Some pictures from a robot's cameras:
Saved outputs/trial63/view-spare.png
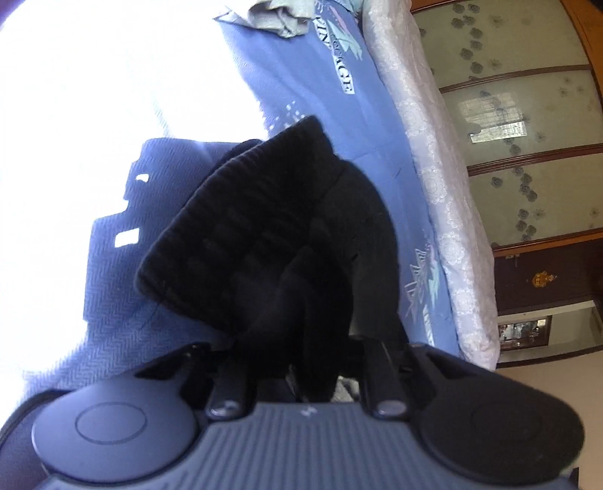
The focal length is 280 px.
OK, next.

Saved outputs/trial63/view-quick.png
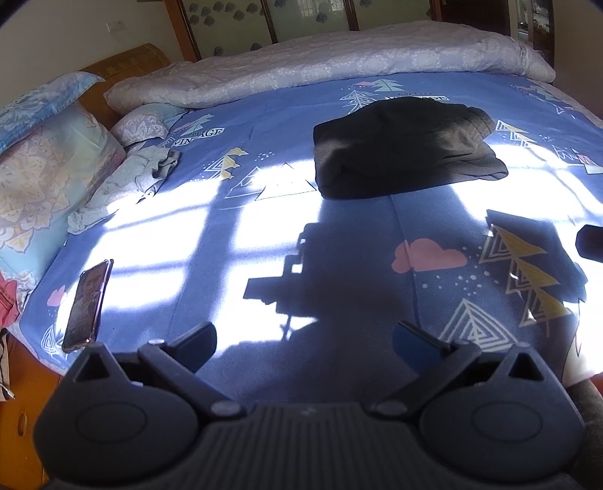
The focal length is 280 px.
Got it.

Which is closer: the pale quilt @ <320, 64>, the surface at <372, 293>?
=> The surface at <372, 293>.
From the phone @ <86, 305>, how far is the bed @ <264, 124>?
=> 52.4 cm.
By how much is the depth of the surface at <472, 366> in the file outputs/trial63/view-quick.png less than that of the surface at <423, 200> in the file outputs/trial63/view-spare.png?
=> 56.1 cm.
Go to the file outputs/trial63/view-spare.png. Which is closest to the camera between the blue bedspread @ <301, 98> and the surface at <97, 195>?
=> The surface at <97, 195>.
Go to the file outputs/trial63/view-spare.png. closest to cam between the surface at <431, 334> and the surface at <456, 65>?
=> The surface at <431, 334>.
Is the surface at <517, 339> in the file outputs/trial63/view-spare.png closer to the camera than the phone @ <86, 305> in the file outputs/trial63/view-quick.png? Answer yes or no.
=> No.
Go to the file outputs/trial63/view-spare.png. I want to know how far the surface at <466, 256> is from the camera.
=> 72.1 cm.
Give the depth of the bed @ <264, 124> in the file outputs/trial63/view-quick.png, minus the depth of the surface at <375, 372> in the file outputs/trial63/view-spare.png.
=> 52.4 cm.
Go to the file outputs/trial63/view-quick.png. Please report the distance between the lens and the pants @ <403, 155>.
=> 32.2 cm.
